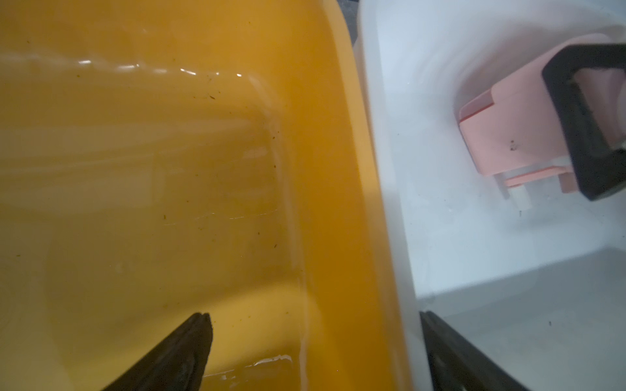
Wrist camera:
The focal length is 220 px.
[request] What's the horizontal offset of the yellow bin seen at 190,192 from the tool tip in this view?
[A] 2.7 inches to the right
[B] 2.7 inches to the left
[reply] B
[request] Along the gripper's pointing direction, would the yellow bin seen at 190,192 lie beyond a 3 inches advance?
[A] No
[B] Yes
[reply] A
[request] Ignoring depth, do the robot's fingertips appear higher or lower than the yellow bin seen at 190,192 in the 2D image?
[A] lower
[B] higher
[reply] A
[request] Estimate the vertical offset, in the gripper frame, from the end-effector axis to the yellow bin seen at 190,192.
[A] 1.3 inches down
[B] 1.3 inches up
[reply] B
